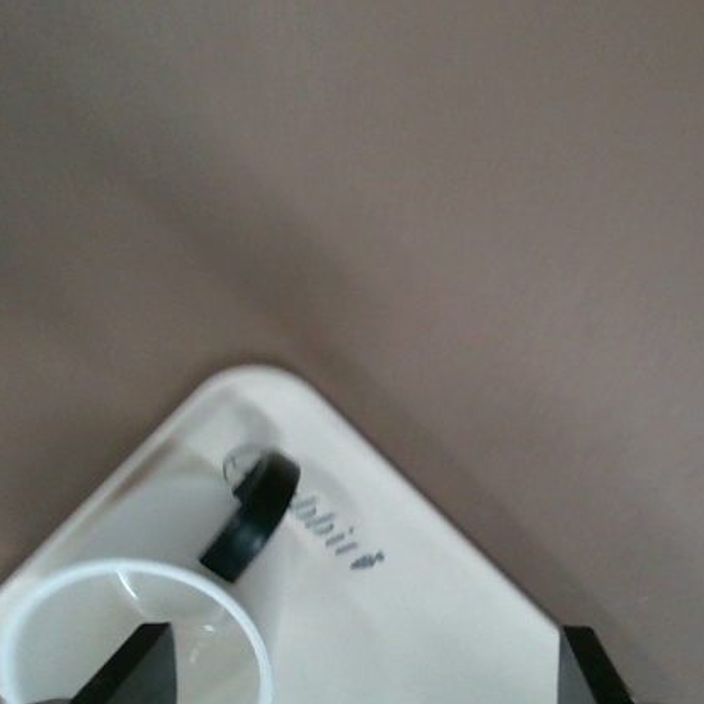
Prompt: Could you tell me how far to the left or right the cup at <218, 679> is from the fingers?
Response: 7.0 centimeters to the left

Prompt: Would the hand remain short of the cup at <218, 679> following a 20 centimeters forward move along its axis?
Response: Nope

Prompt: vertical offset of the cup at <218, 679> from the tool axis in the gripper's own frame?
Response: 5.9 centimeters down

